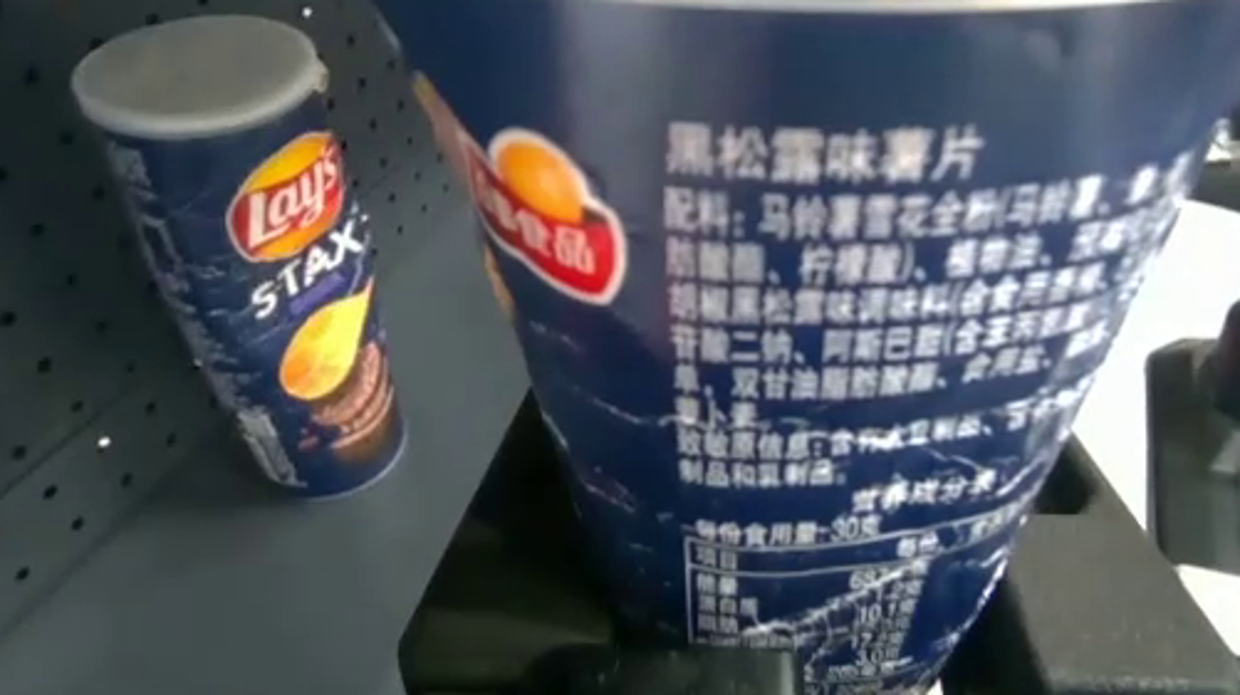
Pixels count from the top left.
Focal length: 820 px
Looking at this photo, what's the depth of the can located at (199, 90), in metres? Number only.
0.253

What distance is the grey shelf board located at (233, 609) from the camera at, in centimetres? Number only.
33.2

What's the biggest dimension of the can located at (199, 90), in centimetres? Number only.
20.8

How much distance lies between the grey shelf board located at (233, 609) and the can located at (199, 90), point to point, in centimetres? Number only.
21.2

